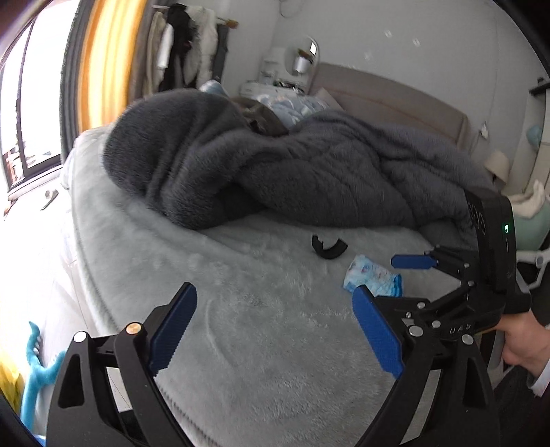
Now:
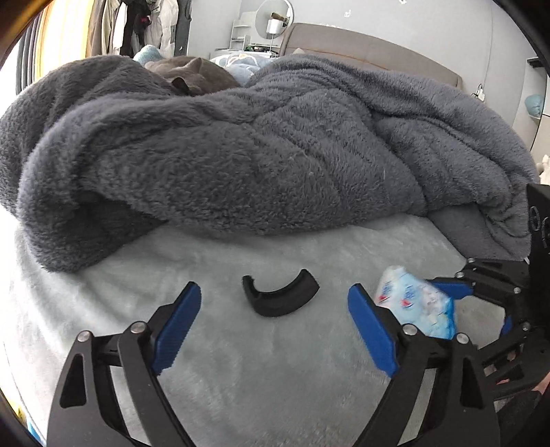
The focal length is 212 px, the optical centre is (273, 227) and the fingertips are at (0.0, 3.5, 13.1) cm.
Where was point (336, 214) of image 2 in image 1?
[354, 217]
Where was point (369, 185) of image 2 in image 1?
[373, 203]
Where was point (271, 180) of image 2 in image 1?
[324, 194]
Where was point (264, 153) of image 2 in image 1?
[320, 178]
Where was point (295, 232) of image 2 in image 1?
[331, 226]
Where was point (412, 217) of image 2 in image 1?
[404, 228]
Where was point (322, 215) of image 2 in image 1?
[347, 216]
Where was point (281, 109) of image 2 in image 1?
[325, 154]
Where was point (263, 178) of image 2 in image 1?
[321, 193]
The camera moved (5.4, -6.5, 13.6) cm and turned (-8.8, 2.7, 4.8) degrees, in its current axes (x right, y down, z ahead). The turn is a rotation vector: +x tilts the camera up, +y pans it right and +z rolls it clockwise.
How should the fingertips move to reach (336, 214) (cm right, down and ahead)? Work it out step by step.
Match in image 1: (354, 217)
Lens distortion: small
Without the rotation = (354, 217) rotated by (8.8, -2.7, -4.8) degrees = (342, 178)
Shift in y = 178 - 214 = -36 px
Pixels from centre = 178 - 227 = -49 px
Depth = (focal length × move down - pixels from centre × move ahead) / shift = (212 × (-6.5) - (-49) × 13.6) / (-36) = (-1378 - (-666.4)) / (-36) = -711.6 / (-36) = 19.8 cm
Right of the camera = (x - centre x) × depth / focal length = (336 - 273) × 19.8 / 212 = 5.9 cm
Down from the camera = (y - centre y) × depth / focal length = (214 - 227) × 19.8 / 212 = -1.2 cm
From the fingertips = (right, down, depth) - fingertips = (5.9, -1.2, 19.8) - (0.0, 3.5, 13.1) = (5.9, -4.7, 6.7) cm
Between the fingers? no
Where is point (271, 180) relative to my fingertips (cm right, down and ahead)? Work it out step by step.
Match in image 1: (324, 194)
Lens distortion: small
Without the rotation = (324, 194) rotated by (8.8, -2.7, -4.8) degrees = (311, 156)
Shift in x = 311 - 271 = 40 px
Pixels from centre = 311 - 273 = 38 px
Depth = (focal length × move right - pixels from centre × move ahead) / shift = (212 × 5.4 - 38 × 13.6) / 40 = (1144.8 - 516.8) / 40 = 628 / 40 = 15.7 cm
Right of the camera ≈ -0.2 cm
Down from the camera ≈ -3.6 cm
From the fingertips = (right, down, depth) - fingertips = (-0.2, -3.6, 15.7) - (0.0, 3.5, 13.1) = (-0.2, -7.1, 2.6) cm
Between the fingers? no
